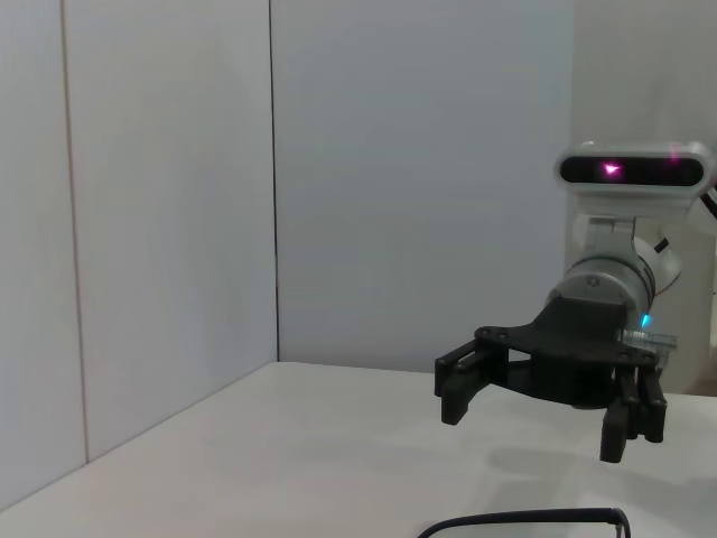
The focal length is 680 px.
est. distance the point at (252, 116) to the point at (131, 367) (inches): 13.9
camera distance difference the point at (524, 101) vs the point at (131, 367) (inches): 5.8
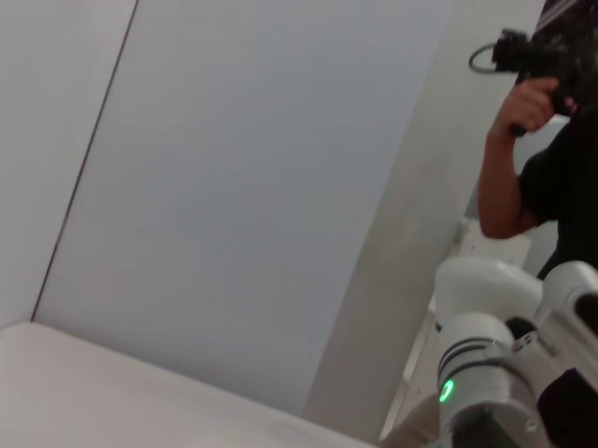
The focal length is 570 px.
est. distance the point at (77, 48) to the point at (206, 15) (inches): 6.3
